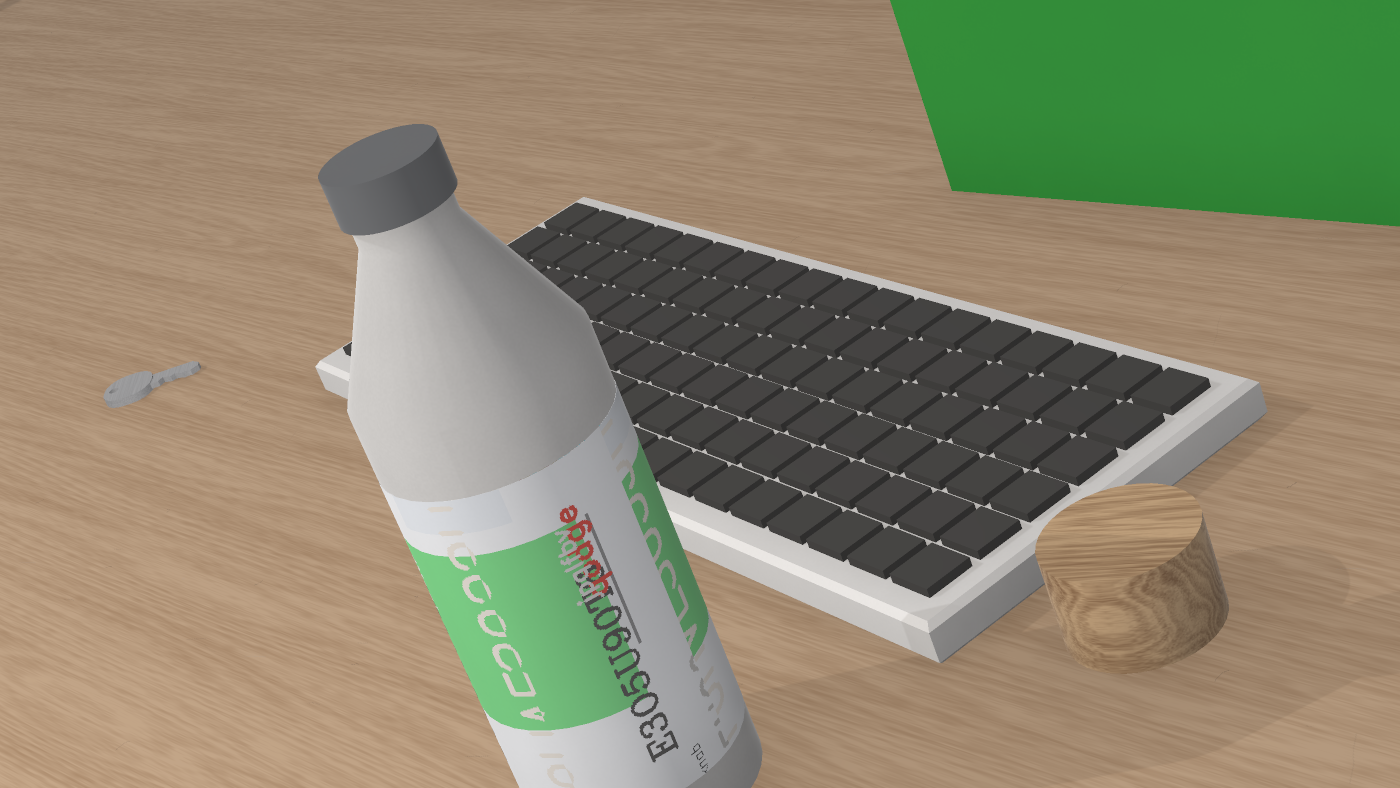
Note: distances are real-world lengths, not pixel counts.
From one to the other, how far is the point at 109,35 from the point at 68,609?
680mm

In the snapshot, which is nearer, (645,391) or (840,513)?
(840,513)

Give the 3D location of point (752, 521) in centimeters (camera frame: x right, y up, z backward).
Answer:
(1.5, -3.7, -78.1)

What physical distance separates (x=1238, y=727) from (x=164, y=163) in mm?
778

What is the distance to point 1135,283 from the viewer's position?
0.861m

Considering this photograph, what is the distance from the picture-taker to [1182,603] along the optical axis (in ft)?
2.211

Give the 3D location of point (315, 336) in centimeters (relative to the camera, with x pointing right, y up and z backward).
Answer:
(-15.1, 2.3, -104.8)

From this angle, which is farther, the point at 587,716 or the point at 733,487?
the point at 733,487

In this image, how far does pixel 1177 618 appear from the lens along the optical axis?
0.675m

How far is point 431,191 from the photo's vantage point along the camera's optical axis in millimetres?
619

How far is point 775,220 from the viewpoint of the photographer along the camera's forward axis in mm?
997

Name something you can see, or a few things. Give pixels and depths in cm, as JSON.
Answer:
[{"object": "key", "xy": [144, 384], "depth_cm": 105.5}, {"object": "cylinder", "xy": [1132, 578], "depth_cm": 66.7}]

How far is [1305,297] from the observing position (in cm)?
81.6

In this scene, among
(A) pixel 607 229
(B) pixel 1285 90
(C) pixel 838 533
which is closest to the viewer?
(C) pixel 838 533

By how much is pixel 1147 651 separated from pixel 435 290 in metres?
0.204

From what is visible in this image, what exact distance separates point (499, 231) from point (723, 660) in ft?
1.374

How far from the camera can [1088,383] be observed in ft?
2.564

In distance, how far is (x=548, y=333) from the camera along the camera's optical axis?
0.633 meters
